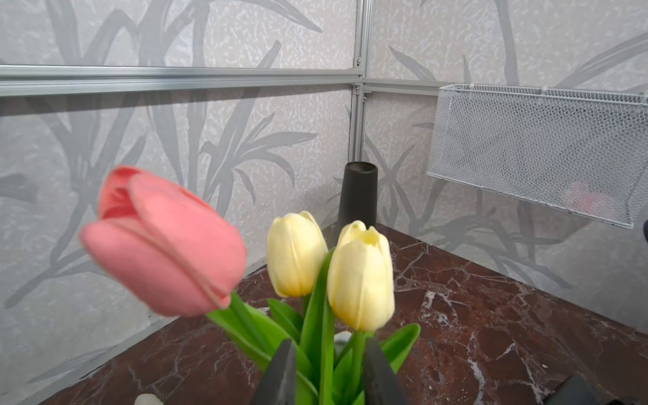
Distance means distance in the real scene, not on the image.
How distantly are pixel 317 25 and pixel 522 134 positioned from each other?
1.643 feet

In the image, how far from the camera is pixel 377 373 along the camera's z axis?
0.075m

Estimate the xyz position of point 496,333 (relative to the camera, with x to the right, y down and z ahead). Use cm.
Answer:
(31.2, 22.0, 49.1)

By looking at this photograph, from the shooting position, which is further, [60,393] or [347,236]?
[60,393]

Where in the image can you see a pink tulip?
(167, 245)

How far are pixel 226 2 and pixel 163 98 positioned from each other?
0.191 m

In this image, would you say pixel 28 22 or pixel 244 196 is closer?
pixel 28 22

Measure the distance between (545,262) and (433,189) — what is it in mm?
291

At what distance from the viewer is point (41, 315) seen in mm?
398

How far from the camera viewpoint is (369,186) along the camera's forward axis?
0.585m

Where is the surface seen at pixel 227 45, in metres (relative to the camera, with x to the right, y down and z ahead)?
(-0.172, -0.265, 0.490)

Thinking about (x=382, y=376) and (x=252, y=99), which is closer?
(x=382, y=376)

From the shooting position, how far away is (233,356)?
1.468 ft

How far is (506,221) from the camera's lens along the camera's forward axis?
64.7 cm

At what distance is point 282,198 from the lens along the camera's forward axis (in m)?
0.699

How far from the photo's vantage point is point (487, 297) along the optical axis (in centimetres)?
56.6

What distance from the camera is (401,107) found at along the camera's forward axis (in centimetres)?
73.3

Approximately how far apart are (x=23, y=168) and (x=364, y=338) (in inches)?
17.87
